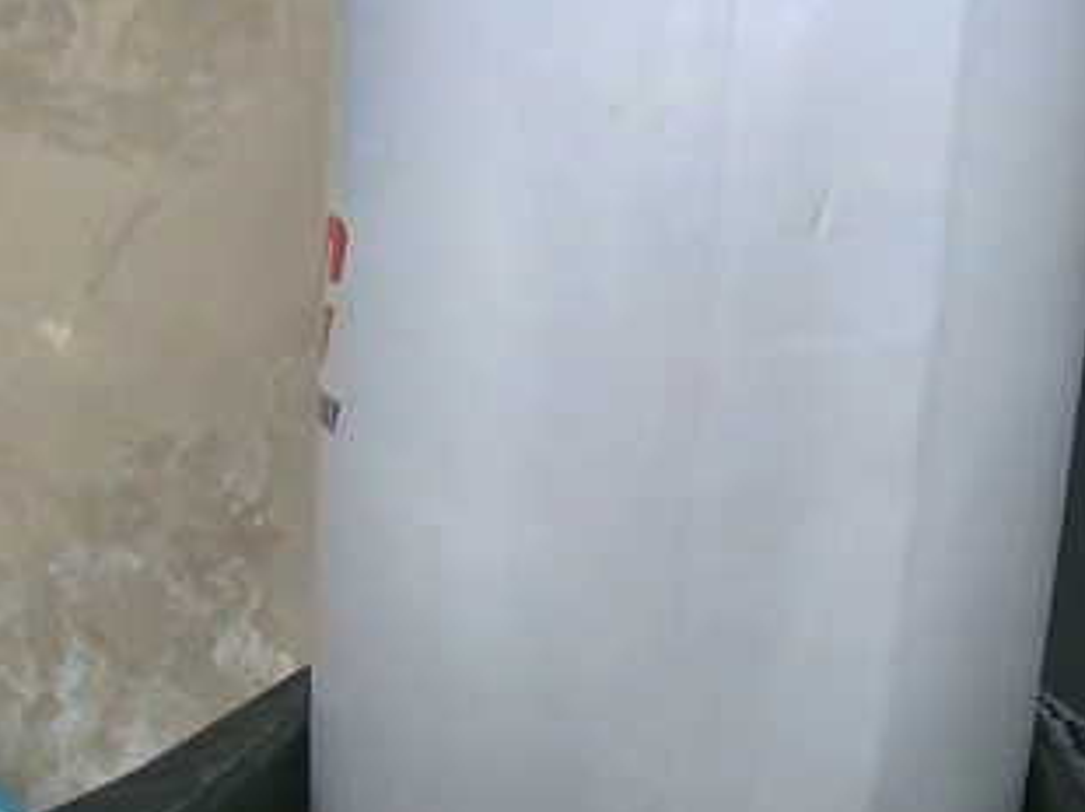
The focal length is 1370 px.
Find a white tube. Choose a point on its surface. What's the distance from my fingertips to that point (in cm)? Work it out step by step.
Where the fingertips would meet: pixel (667, 706), depth ≈ 14.8 cm
White tube: pixel (708, 330), depth ≈ 8.6 cm
Ahead = object depth − fingertip depth = 8.6 − 14.8 = -6.2 cm
Right of the fingertips ≈ 0.6 cm
Down from the fingertips ≈ -3.4 cm
Straight-line distance = √(ahead² + right² + down²) = √((-6.2)² + 0.6² + (-3.4)²) = 7.1 cm
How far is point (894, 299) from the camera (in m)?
0.089
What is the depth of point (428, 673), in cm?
9.3
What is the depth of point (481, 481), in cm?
8.9
